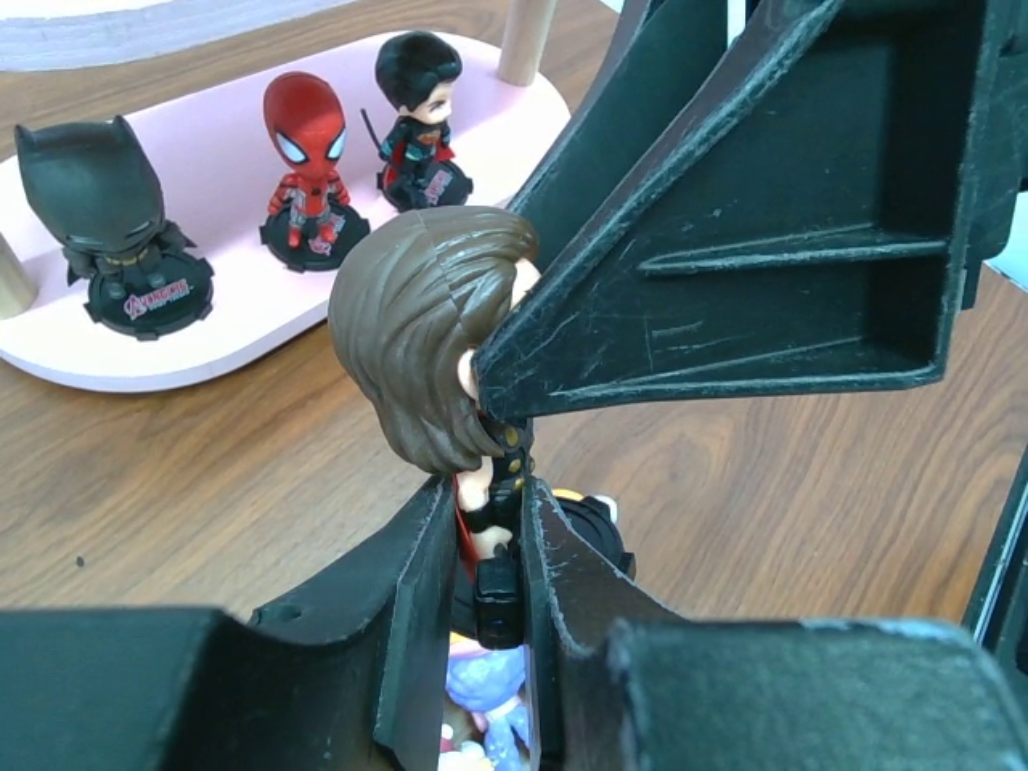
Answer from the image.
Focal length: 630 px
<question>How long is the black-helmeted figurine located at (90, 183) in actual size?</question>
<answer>Roughly 10.0 centimeters.</answer>
